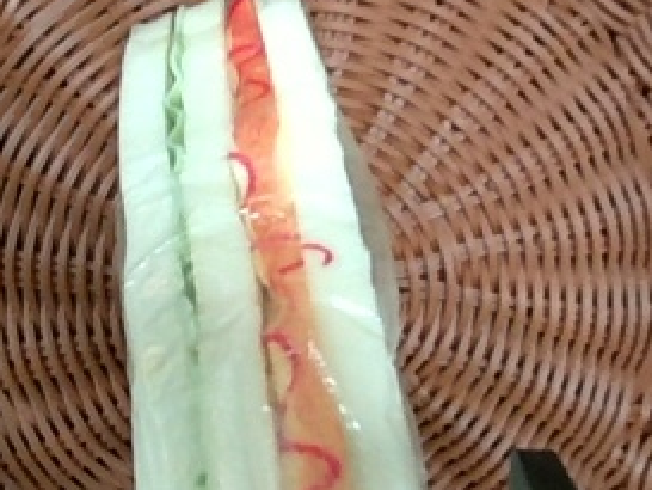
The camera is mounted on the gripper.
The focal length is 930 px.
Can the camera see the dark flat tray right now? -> no
Calculate the distance from the spot at pixel (574,307) to the sandwich at pixel (259,347). Round it. -> 13 centimetres
